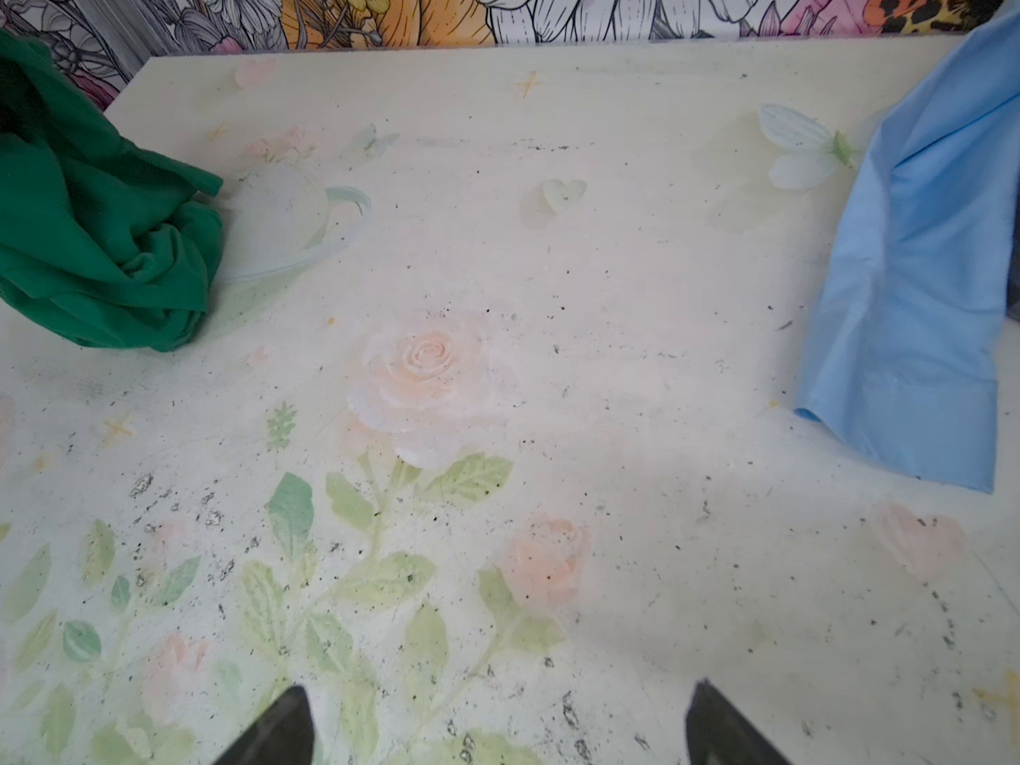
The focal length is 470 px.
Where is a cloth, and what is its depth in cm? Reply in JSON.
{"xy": [64, 220], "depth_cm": 29.6}
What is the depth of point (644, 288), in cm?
30.8
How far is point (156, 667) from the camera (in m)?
0.275
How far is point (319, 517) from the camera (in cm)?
29.1
